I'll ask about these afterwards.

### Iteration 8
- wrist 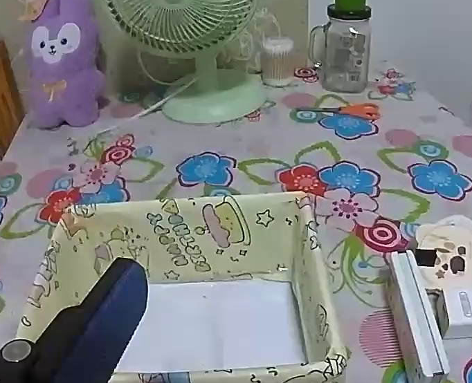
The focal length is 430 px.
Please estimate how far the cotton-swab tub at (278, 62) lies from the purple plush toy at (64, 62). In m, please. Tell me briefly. It's about 0.357 m.

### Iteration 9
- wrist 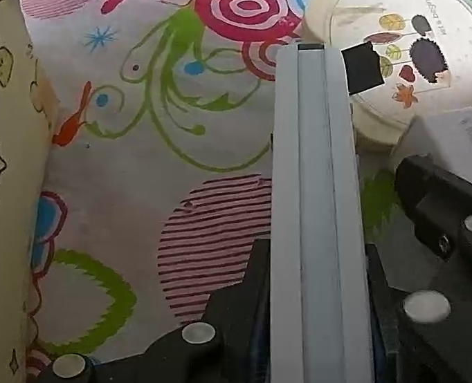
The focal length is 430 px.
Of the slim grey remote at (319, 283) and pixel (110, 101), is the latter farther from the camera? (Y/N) Y
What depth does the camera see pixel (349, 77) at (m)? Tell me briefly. It's 0.137 m away.
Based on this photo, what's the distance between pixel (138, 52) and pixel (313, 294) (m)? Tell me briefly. My estimate is 0.139 m.
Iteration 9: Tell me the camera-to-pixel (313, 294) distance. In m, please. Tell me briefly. It's 0.085 m away.
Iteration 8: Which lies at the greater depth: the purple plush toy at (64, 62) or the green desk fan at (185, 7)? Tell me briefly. The purple plush toy is deeper.

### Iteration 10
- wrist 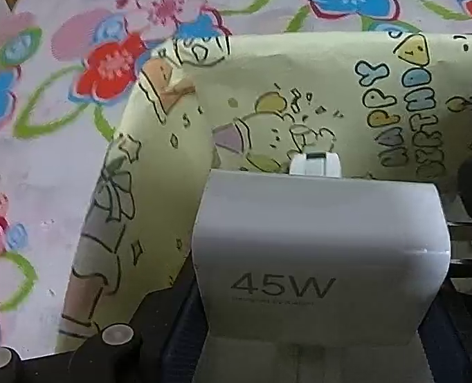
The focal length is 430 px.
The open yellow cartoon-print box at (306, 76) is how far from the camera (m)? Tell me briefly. Close to 0.138 m.
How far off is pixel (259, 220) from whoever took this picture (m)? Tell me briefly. That's 0.090 m.
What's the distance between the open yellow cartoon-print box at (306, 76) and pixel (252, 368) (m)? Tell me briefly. roughly 0.118 m

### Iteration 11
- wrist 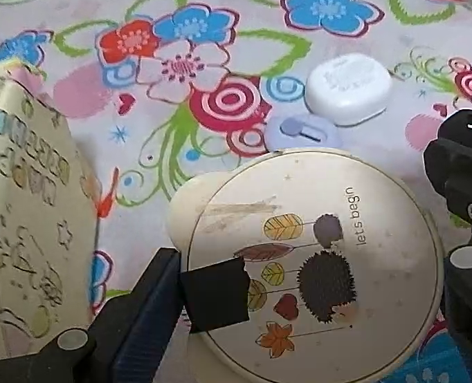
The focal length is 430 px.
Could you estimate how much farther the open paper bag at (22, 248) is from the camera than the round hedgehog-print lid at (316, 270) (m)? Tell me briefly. 0.030 m farther.
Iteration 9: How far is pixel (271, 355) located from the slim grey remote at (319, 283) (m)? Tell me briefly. It's about 0.018 m.

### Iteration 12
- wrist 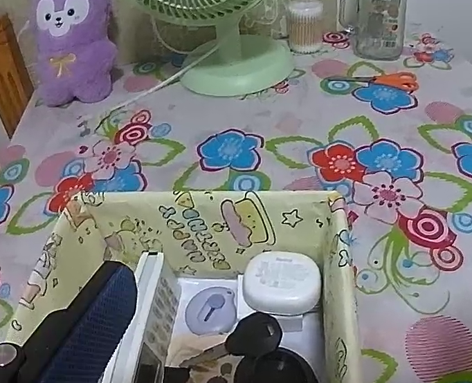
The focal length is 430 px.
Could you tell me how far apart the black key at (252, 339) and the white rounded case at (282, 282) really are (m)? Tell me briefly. Roughly 0.043 m.
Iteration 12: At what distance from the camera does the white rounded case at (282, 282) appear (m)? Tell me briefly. It's about 0.275 m away.
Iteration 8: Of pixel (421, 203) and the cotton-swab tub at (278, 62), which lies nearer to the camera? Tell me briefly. Pixel (421, 203) is in front.
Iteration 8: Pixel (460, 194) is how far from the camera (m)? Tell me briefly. Roughly 0.441 m from the viewpoint.
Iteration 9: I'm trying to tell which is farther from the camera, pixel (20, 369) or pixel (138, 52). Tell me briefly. The more distant is pixel (138, 52).
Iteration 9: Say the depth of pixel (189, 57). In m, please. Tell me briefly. Depth: 0.176 m.
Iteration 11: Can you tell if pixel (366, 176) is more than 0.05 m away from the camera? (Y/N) Y
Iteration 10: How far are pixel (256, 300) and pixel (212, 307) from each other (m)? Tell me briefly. 0.012 m or so.
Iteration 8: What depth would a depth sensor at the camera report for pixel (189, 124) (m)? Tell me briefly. About 0.628 m from the camera.
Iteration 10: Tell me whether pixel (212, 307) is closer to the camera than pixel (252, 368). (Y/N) Y
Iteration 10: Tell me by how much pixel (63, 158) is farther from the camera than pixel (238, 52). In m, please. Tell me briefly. By about 0.118 m.
